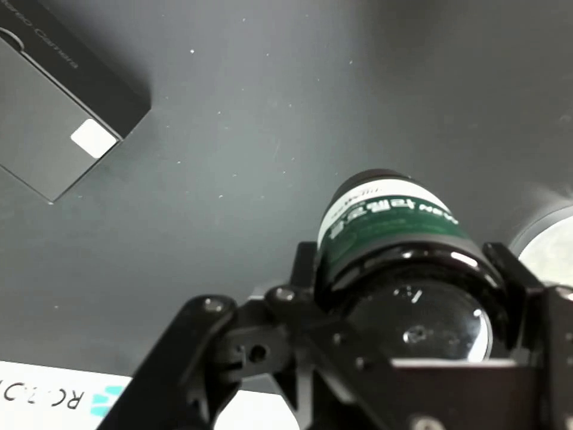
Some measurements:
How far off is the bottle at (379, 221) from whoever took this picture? 14 cm.
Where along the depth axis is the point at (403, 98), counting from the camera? 42 cm.
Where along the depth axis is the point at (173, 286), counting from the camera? 57 cm.
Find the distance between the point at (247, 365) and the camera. 12 cm.
